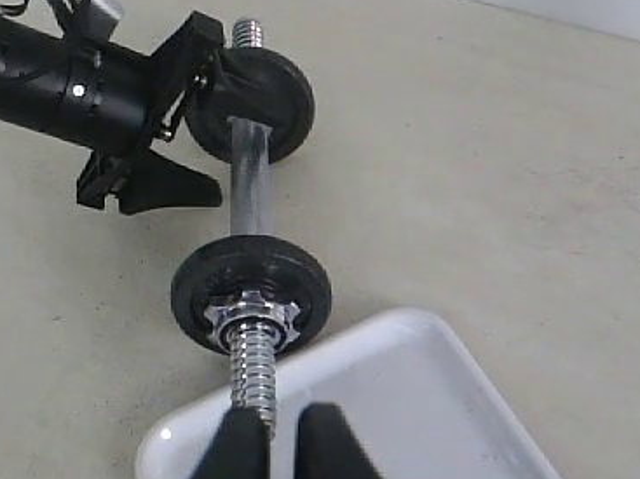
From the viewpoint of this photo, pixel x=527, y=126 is 61.8 cm away.
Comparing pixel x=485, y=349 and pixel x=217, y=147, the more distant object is pixel x=217, y=147.
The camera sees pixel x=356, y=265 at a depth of 56.0 cm.
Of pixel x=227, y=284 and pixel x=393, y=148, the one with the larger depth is pixel x=393, y=148.
